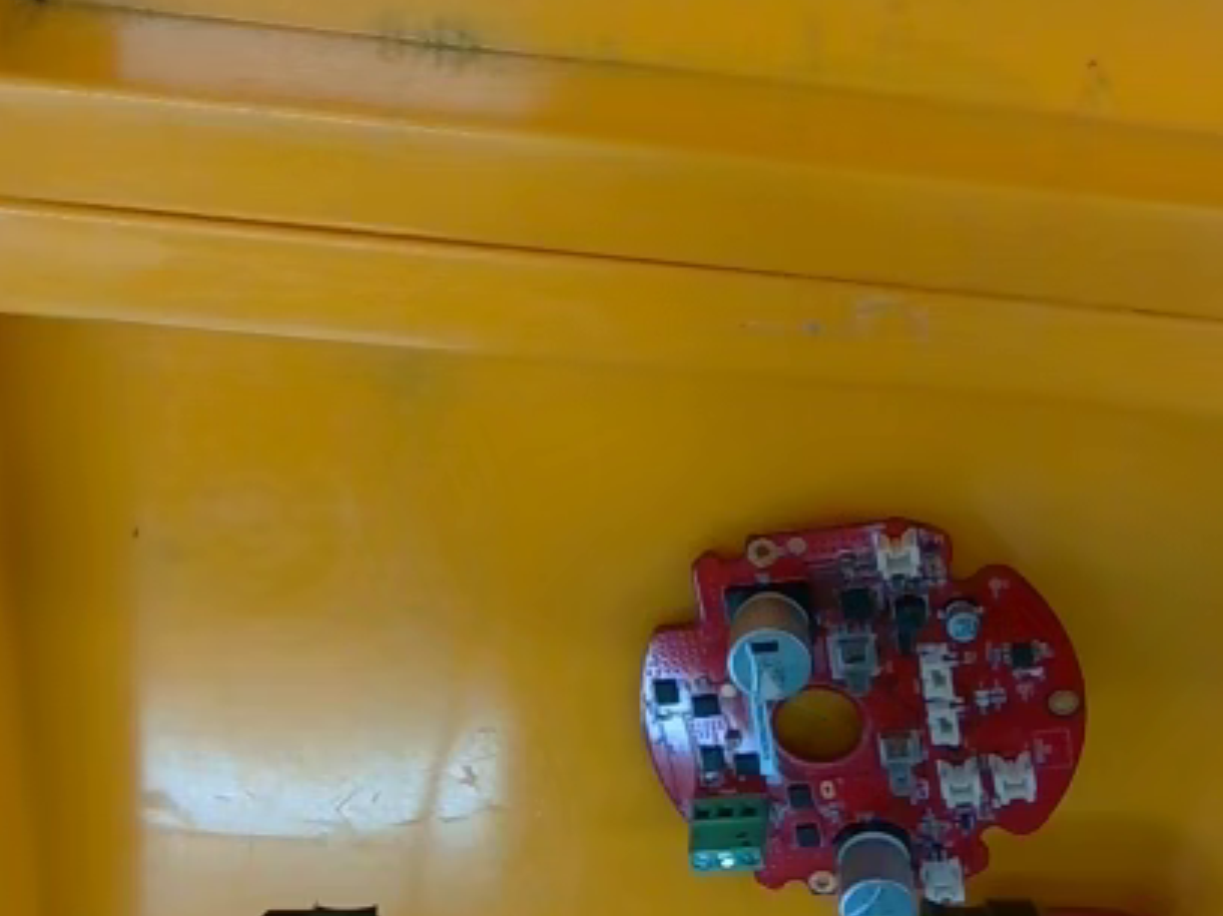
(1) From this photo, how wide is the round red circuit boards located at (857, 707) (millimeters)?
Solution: around 93 mm
